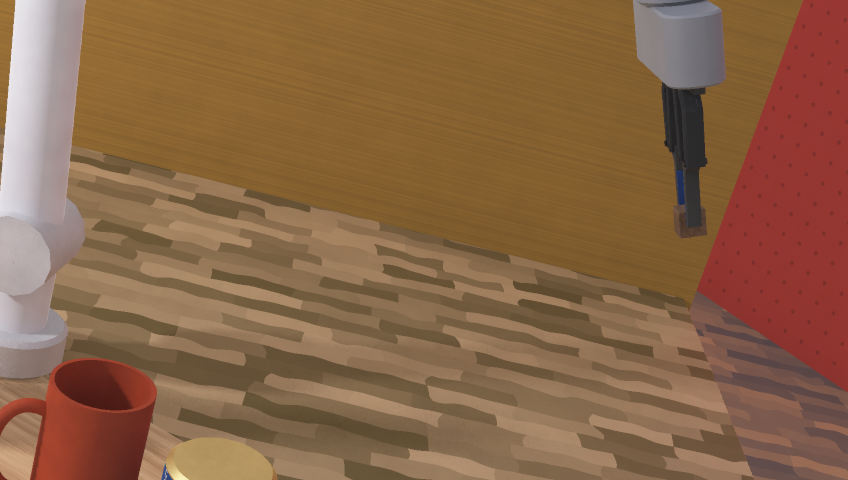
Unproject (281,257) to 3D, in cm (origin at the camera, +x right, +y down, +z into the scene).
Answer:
(-15.2, 1.9, 158.0)

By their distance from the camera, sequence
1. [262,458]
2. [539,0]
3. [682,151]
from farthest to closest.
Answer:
[539,0], [682,151], [262,458]

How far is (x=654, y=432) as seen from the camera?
4.700 ft

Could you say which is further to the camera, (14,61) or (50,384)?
(14,61)

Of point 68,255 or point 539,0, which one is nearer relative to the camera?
point 68,255

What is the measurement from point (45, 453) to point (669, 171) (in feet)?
3.045

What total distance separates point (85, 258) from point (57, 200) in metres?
0.282

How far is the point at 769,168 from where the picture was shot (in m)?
3.833

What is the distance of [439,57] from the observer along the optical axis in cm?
167.6

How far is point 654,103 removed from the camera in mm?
1695

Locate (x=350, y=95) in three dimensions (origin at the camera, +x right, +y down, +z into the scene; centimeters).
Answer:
(-8.4, -16.5, 169.3)

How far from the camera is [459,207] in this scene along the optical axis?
5.719 ft

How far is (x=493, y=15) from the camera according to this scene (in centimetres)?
165.8

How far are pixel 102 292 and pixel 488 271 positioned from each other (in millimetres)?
484

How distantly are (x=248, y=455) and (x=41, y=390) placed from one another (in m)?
0.293

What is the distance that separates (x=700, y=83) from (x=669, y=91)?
0.080 meters

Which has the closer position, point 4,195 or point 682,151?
point 682,151

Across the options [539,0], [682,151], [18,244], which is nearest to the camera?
[682,151]

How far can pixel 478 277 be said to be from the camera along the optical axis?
1.675 metres

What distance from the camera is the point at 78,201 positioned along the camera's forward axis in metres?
1.574

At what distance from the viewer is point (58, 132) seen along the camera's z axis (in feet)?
3.785

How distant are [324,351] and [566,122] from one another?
462 millimetres

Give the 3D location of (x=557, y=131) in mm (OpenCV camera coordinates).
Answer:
(154, -125, 1708)
